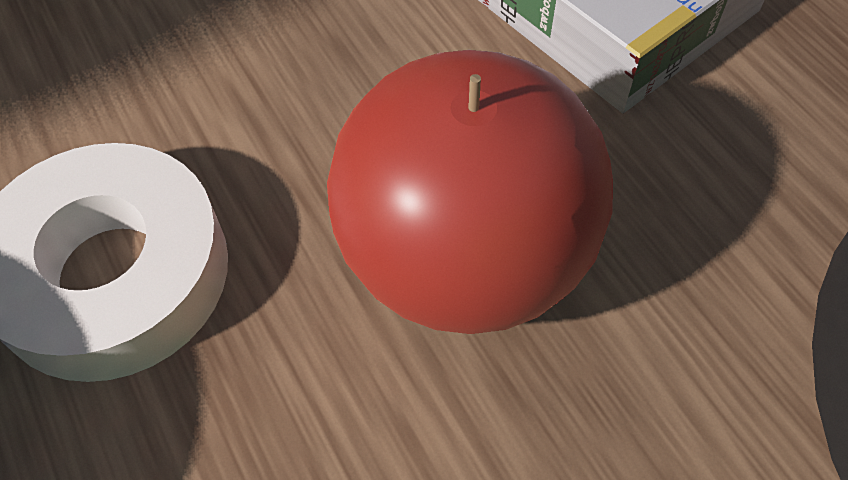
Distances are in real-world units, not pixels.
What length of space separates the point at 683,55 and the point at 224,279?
0.561ft

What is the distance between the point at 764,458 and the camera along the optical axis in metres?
0.222

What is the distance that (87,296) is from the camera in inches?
9.02

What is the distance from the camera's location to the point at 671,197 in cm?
26.6

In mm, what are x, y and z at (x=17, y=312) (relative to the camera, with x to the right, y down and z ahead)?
(-112, 20, 227)

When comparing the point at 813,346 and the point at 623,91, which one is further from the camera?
the point at 623,91

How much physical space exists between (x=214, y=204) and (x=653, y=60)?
0.491 ft

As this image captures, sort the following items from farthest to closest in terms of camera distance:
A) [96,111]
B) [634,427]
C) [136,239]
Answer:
[96,111] > [136,239] > [634,427]

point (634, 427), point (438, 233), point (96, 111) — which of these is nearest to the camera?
point (438, 233)

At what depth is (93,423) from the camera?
9.06 inches

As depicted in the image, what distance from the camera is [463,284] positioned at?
0.641 feet

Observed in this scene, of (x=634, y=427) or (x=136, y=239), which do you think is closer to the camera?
(x=634, y=427)

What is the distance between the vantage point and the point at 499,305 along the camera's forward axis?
0.660 feet

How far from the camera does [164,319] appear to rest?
0.741 feet

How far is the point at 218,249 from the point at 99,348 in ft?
0.143

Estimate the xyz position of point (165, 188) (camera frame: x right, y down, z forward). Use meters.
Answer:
(-0.077, -0.015, 0.247)

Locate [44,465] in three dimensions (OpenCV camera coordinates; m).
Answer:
(-0.103, 0.061, 0.224)

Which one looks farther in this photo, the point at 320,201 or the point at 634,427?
the point at 320,201

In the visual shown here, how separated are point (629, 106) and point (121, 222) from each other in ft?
0.562

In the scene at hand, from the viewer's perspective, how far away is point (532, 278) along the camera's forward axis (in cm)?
19.8

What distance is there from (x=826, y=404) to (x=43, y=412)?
0.708 feet

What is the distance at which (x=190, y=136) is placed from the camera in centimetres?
28.2

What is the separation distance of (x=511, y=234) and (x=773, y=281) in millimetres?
105
